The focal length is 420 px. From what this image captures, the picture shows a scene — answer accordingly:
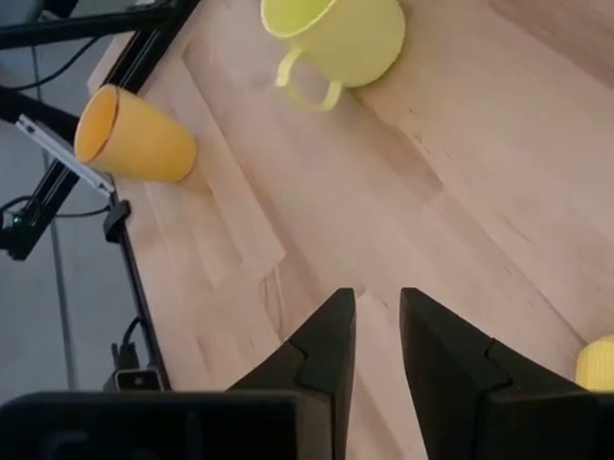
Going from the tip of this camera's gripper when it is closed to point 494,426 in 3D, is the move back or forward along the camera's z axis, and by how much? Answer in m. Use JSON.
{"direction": "back", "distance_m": 0.051}

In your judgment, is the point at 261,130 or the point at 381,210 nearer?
the point at 381,210

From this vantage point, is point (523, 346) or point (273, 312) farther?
point (273, 312)

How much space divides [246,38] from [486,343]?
1.638 feet

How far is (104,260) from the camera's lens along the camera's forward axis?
0.637 m

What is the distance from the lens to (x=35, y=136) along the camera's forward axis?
61.0 centimetres

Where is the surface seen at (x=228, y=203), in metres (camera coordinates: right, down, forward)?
(-0.081, -0.027, 0.445)

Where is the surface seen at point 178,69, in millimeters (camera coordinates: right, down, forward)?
(-173, -218, 581)

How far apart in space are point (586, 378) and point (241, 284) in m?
0.291

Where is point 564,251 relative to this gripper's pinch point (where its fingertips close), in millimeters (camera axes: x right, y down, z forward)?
(133, -7, 125)

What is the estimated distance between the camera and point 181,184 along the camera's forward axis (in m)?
0.511

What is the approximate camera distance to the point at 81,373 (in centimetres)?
222.5

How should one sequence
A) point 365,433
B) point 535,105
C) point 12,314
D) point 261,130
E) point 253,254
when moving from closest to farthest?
point 535,105 → point 365,433 → point 253,254 → point 261,130 → point 12,314

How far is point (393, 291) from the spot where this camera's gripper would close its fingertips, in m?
0.198

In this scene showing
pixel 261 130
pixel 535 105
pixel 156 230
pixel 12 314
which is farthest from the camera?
pixel 12 314

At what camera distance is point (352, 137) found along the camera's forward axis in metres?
0.357

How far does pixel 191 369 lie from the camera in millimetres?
424

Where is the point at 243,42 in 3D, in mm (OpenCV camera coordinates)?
(-73, -221, 497)

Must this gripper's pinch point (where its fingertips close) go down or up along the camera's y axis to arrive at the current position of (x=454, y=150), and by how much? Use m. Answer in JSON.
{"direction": "up", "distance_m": 0.077}

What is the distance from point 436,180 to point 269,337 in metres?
0.195

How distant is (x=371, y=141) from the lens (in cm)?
34.3

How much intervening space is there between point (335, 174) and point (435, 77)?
0.112 metres

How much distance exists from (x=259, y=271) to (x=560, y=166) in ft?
0.860

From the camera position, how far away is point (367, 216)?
328mm

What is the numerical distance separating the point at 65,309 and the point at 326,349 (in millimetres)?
2829

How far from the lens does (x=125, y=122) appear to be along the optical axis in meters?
0.427
